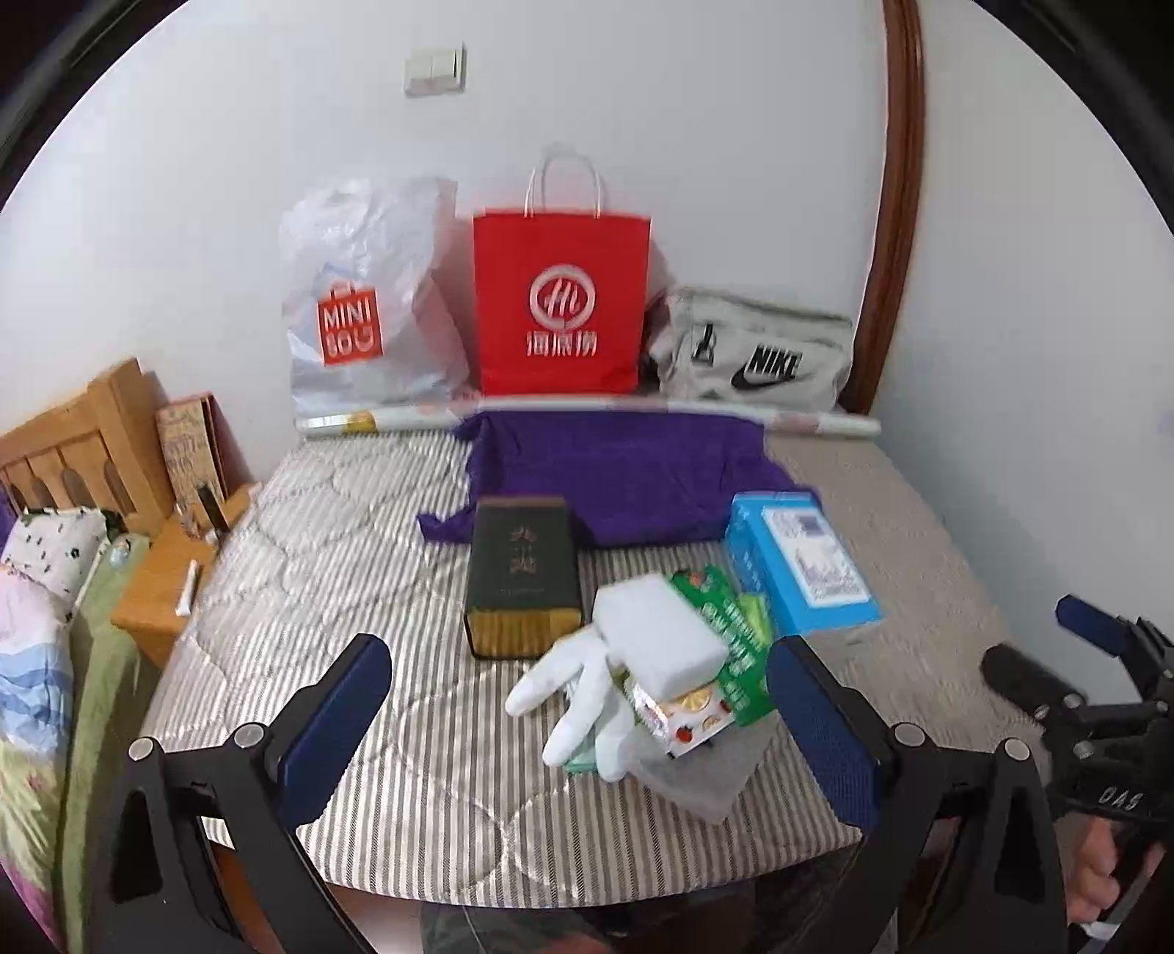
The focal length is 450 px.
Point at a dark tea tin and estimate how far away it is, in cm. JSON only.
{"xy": [523, 577], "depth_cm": 30.6}
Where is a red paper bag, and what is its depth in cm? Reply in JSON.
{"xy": [562, 294], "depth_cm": 54.4}
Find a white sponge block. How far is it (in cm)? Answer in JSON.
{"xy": [657, 635], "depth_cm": 26.2}
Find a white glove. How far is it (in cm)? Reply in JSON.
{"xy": [580, 694], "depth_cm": 26.2}
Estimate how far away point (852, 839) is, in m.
0.209
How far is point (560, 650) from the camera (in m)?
0.281
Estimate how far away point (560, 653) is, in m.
0.280
